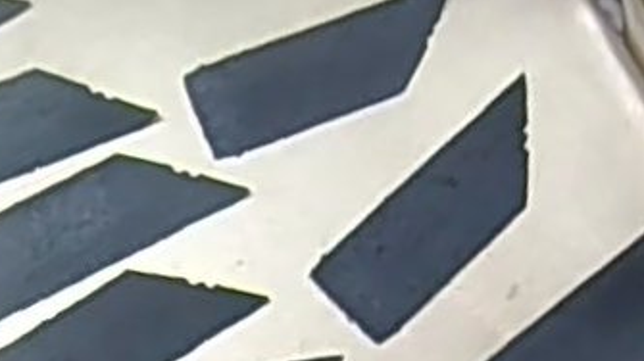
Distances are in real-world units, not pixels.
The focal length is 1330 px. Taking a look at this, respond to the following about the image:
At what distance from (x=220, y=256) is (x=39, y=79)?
0.060 metres

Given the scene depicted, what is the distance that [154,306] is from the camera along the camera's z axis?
0.947 ft

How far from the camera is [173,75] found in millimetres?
307

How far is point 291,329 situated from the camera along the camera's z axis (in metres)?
0.286

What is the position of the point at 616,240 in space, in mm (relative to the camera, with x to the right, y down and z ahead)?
(65, 13, 293)

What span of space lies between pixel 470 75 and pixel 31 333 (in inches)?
4.49

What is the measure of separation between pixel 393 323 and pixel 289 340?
23mm

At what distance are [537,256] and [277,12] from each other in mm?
83

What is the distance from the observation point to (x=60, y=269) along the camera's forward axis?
29.0 centimetres

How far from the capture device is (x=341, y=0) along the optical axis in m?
0.314

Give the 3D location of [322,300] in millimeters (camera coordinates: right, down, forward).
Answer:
(0, 26, 288)

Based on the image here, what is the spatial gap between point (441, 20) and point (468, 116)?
25 millimetres

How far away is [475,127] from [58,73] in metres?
0.096

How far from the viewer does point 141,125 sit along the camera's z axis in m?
0.303

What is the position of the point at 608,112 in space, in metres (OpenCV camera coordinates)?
(0.065, -0.016, 0.305)

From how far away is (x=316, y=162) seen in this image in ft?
0.981

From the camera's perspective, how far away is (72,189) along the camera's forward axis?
29.7 cm

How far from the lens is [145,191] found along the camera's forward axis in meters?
0.297
